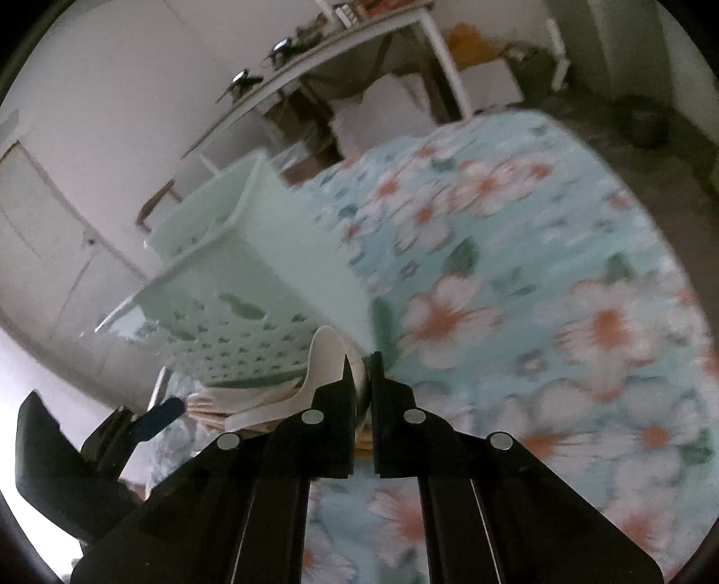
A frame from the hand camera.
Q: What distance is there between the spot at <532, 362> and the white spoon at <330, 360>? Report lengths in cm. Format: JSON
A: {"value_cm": 10}
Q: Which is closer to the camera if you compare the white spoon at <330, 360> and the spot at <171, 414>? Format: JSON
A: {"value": "white spoon at <330, 360>"}
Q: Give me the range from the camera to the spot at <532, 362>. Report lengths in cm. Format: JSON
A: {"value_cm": 13}
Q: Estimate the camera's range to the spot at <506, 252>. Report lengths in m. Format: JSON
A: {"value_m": 0.16}
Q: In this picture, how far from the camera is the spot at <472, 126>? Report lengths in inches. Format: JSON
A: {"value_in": 10}
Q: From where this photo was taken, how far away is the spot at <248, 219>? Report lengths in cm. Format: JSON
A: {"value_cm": 8}
